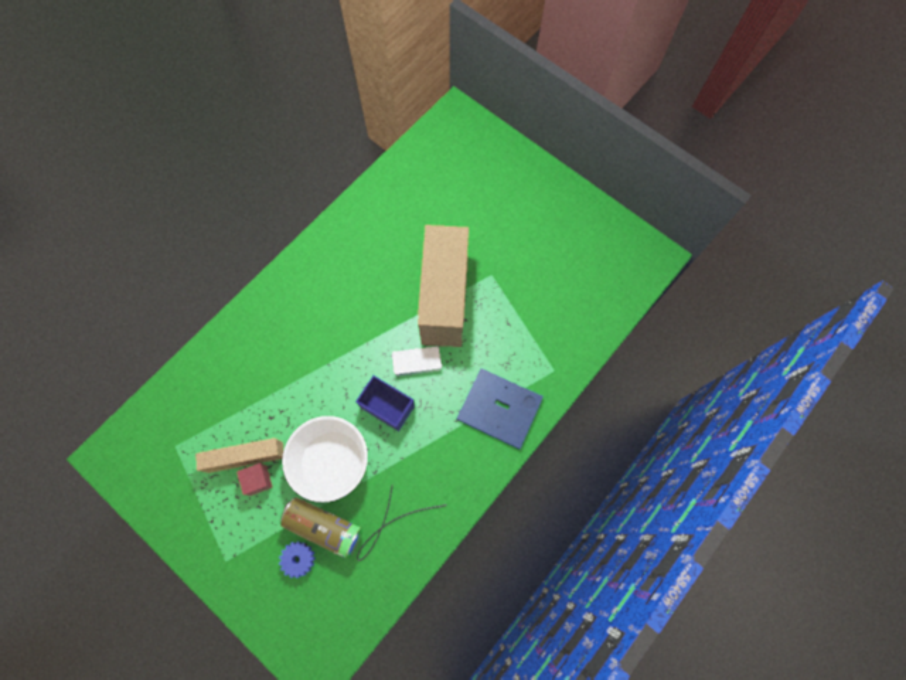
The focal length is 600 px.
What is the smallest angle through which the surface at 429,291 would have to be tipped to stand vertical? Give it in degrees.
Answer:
90°
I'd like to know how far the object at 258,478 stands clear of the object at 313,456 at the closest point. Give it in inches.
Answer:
1.7 inches
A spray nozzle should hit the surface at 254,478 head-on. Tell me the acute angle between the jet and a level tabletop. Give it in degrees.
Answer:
89°
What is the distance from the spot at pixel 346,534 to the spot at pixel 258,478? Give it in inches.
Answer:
7.2 inches
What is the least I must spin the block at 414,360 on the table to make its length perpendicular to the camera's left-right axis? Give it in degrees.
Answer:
82°
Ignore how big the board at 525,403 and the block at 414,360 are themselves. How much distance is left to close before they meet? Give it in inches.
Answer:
2.6 inches
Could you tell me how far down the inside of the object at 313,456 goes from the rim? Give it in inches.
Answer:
2.4 inches
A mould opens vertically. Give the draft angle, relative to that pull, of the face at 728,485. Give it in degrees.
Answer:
0°
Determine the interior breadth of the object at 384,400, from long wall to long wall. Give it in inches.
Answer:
2.0 inches
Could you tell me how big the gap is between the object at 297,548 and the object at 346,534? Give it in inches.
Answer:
0.4 inches
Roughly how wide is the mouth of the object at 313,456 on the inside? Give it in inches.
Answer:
5.4 inches
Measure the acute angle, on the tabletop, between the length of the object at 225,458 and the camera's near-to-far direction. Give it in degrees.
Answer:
79°
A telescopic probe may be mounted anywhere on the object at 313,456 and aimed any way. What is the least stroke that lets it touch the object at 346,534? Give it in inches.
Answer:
0.5 inches
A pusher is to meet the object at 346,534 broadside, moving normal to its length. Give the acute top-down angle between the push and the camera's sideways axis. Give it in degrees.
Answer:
66°
